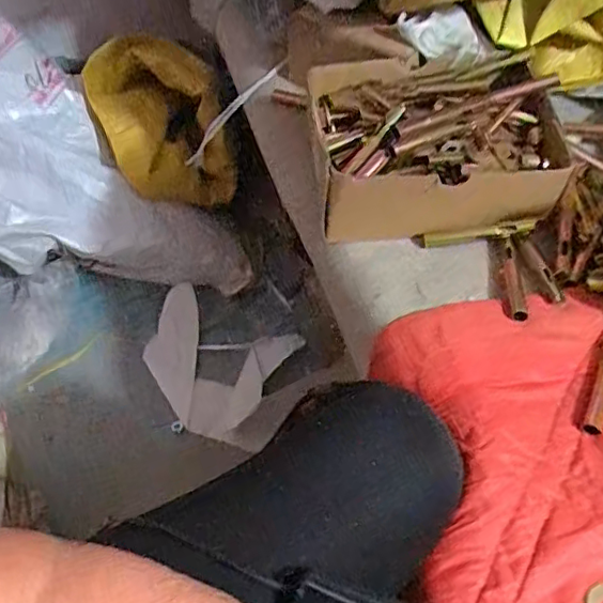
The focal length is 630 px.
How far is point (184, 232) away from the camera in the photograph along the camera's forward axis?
3.373 feet

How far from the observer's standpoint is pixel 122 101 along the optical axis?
3.209ft

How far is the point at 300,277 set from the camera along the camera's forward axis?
3.455ft

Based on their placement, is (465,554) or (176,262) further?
(176,262)

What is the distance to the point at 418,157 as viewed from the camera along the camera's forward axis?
0.49m

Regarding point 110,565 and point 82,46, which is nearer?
point 110,565

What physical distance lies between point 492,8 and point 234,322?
0.57m

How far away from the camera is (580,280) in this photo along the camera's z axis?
47.7 cm

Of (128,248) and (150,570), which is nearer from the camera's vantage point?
(150,570)

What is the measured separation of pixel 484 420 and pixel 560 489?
0.186 ft

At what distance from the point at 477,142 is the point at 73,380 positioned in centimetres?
69.2

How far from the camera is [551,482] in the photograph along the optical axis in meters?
0.37

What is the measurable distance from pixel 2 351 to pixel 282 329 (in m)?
0.42

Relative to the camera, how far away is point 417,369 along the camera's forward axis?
425 millimetres

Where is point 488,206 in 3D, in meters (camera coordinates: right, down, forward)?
(0.144, -0.073, 0.495)

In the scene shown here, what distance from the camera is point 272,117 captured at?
2.346 feet

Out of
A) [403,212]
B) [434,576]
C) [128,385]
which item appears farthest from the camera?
[128,385]

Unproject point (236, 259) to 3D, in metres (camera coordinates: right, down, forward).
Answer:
(-0.109, -0.071, 1.073)

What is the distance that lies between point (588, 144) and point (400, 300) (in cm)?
27.1

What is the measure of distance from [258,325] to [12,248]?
0.38 meters

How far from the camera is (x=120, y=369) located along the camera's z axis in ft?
3.13

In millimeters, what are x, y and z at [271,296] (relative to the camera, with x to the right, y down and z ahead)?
(-49, -8, 1015)

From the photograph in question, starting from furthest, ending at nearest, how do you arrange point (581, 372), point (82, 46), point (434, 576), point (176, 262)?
point (82, 46), point (176, 262), point (581, 372), point (434, 576)
